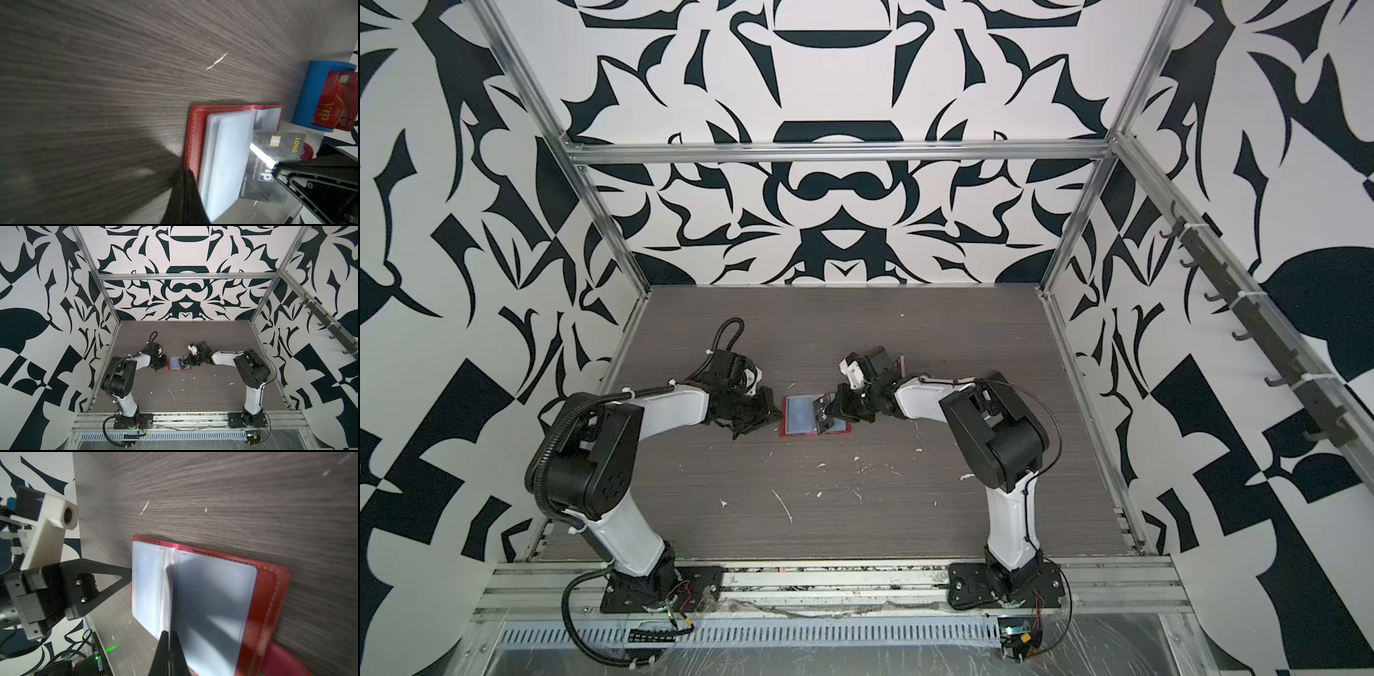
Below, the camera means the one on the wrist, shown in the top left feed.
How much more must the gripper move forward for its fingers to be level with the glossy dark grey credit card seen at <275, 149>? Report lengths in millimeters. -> ~31 mm.
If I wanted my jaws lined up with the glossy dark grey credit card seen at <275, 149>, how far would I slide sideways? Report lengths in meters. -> Right 0.094 m.
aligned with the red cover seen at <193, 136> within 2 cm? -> No.
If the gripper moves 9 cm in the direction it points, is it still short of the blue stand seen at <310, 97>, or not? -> Yes.
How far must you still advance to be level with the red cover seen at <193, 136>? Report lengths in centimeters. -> ~0.8 cm.
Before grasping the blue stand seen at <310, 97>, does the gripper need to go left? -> No.
